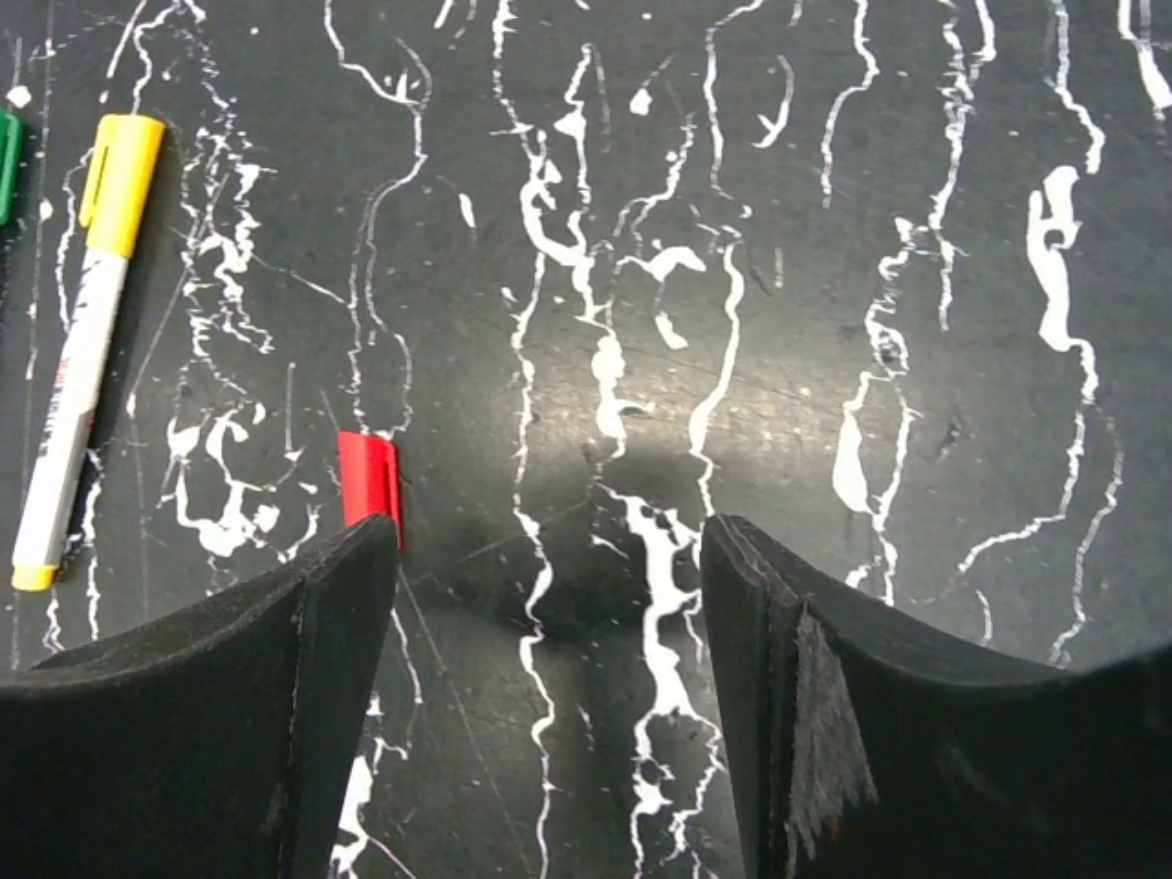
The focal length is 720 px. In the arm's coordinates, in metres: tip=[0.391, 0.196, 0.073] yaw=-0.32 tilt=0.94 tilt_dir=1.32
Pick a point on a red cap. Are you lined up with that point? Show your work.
Red cap: at (368, 480)
Spot straight below the gripper: (572, 515)
Offset right in the picture ≈ -0.055 m
Offset up in the picture ≈ 0.010 m
Picture right, in the arm's axes = (cos(yaw), sin(yaw)) = (cos(-0.32), sin(-0.32)) = (0.949, -0.315)
Picture up, in the arm's axes = (-sin(yaw), cos(yaw)) = (0.315, 0.949)
Move = offset right × picture right + offset up × picture up = -0.055 × (0.949, -0.315) + 0.010 × (0.315, 0.949) = (-0.049, 0.027) m
Goal = tip + move = (0.391, 0.196) + (-0.049, 0.027) = (0.342, 0.223) m
Length of the move = √((-0.049)² + 0.027²) = 0.056 m
Lined up (within 0.02 m)? 0.056 ≥ 0.02, so no
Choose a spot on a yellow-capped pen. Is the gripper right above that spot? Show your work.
Yellow-capped pen: at (83, 312)
Spot straight below the gripper: (572, 515)
Offset right in the picture ≈ -0.137 m
Offset up in the picture ≈ 0.059 m
Picture right, in the arm's axes = (cos(yaw), sin(yaw)) = (cos(-0.32), sin(-0.32)) = (0.949, -0.315)
Picture up, in the arm's axes = (-sin(yaw), cos(yaw)) = (0.315, 0.949)
Move = offset right × picture right + offset up × picture up = -0.137 × (0.949, -0.315) + 0.059 × (0.315, 0.949) = (-0.111, 0.099) m
Goal = tip + move = (0.391, 0.196) + (-0.111, 0.099) = (0.280, 0.295) m
Length of the move = √((-0.111)² + 0.099²) = 0.149 m
Lined up (within 0.02 m)? 0.149 ≥ 0.02, so no
